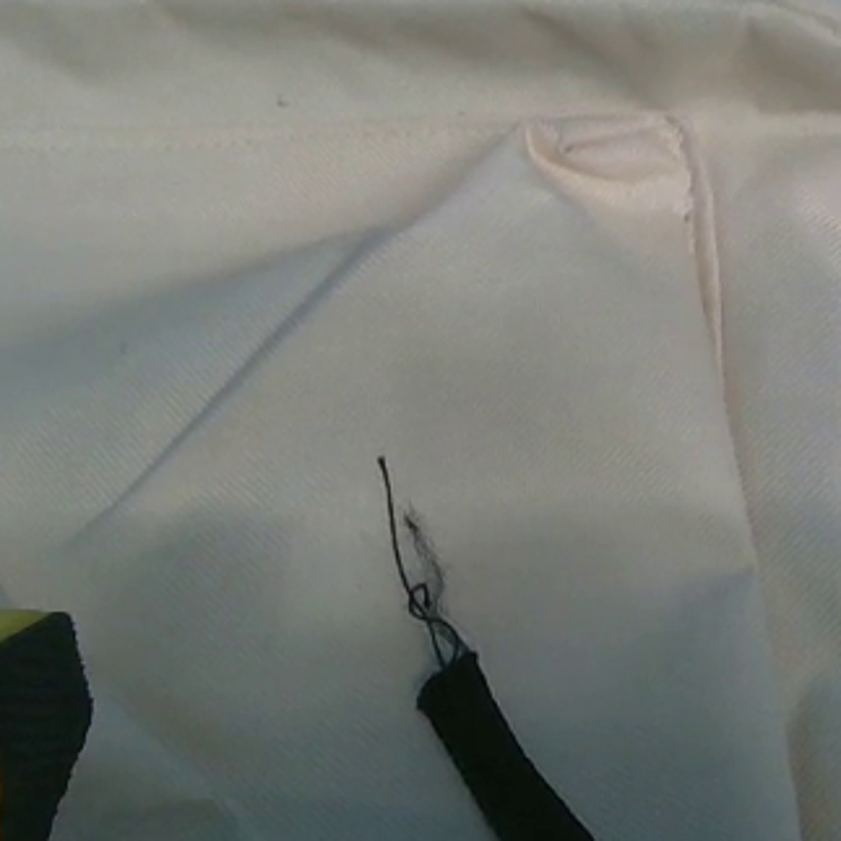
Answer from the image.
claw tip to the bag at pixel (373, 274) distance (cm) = 11.1
